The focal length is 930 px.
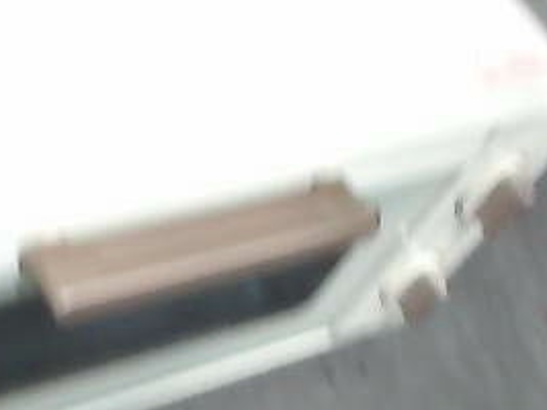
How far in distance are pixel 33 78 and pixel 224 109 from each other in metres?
0.070

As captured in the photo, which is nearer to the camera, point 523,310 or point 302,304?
point 302,304

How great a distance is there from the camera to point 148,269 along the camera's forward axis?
0.978ft

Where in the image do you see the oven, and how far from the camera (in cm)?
(101, 111), 32.1 cm

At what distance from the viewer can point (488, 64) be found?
0.423 meters

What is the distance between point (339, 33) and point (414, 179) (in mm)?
68

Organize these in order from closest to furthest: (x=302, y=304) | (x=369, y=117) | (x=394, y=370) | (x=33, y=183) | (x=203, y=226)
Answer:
(x=33, y=183)
(x=203, y=226)
(x=369, y=117)
(x=302, y=304)
(x=394, y=370)

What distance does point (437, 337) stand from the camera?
597mm

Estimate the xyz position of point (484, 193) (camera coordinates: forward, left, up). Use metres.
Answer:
(0.448, -0.096, 0.004)

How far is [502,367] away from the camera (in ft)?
1.974

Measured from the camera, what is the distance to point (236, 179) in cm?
32.8

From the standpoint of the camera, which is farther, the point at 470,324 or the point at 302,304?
the point at 470,324

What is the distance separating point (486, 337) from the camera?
61.3 cm

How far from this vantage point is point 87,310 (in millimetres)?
286

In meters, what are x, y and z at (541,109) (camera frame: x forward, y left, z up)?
(0.418, -0.112, 0.039)

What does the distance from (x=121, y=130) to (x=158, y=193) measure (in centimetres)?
2.8

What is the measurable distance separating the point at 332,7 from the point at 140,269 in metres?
0.168

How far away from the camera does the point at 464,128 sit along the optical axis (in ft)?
1.288
